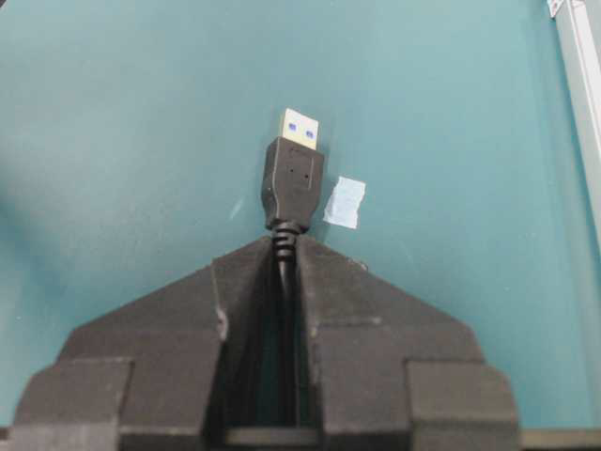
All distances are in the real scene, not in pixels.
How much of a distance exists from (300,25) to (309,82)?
21mm

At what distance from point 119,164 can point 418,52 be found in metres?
0.09

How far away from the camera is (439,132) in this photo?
0.557 feet

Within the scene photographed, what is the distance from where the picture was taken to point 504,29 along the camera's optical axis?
0.19 m

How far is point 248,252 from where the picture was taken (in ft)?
0.43

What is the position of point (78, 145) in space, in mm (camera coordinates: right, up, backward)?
(-54, 22, -151)

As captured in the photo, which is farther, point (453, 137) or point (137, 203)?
point (453, 137)

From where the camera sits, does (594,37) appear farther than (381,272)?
Yes

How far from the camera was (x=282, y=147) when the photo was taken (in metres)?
0.16

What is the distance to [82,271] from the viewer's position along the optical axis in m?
0.14

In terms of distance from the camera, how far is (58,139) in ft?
0.50

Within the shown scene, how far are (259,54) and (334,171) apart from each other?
0.04 m

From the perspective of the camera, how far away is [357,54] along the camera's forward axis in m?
0.18

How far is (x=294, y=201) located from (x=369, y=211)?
2.0 centimetres

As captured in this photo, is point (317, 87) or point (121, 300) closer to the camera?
point (121, 300)

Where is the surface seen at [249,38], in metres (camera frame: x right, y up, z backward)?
(-0.013, 0.056, -0.174)

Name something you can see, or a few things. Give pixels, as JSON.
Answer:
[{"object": "wire", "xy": [292, 183]}]

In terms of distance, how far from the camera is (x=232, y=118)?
6.35 inches
